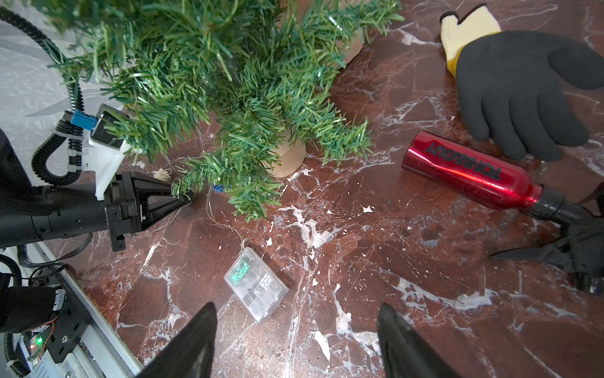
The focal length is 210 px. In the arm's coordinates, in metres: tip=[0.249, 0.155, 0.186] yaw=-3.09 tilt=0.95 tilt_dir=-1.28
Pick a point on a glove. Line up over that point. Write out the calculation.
Glove: at (504, 66)
Going straight down, the gripper lands at: (344, 305)
Gap right in the image ~ 0.221 m
Gap up in the image ~ 0.247 m
Image right, in the arm's axes = (cos(yaw), sin(yaw)) = (cos(-3.09), sin(-3.09)) = (-0.999, -0.052)
Image up, in the arm's axes = (-sin(yaw), cos(yaw)) = (0.052, -0.999)
Move = gap right * image right + gap up * image up = 0.221 * (-0.999, -0.052) + 0.247 * (0.052, -0.999) = (-0.208, -0.258) m
New position = tip + move = (0.249, 0.155) + (-0.208, -0.258) = (0.041, -0.103) m
Distance to move = sqrt((-0.208)**2 + (-0.258)**2) = 0.331 m
Lined up to begin with (within 0.02 m)? 0.331 >= 0.02, so no
